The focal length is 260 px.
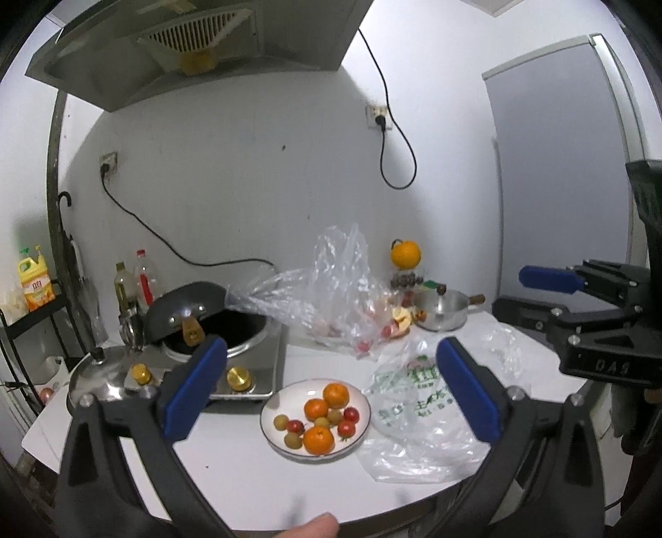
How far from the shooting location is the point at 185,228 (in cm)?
72.4

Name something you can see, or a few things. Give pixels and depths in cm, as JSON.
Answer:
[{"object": "printed plastic bag", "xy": [418, 418], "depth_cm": 34.4}, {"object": "bench", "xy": [232, 468], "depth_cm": 26.6}, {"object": "white plate", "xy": [360, 435], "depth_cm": 30.1}]

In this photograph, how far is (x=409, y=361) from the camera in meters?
0.44

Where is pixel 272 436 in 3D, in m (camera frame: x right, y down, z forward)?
(-0.085, 0.256, 0.317)

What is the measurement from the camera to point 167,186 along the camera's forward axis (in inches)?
26.84

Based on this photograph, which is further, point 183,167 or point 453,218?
point 453,218

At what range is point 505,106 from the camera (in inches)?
21.05

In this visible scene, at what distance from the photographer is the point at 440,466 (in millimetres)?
240

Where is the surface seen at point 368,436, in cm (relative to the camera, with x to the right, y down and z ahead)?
(6.1, 25.8, 32.3)

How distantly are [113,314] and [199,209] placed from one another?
0.57 metres

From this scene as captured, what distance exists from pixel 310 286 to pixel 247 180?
42.8 cm

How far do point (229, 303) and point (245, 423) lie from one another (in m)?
0.29

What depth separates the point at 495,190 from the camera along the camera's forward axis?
891 millimetres

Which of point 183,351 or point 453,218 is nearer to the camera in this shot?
point 183,351

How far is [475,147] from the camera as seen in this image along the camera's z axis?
0.83m

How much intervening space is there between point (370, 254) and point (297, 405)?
22.52 inches

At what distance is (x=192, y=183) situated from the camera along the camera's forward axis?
2.292 ft

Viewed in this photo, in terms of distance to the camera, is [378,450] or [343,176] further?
[343,176]
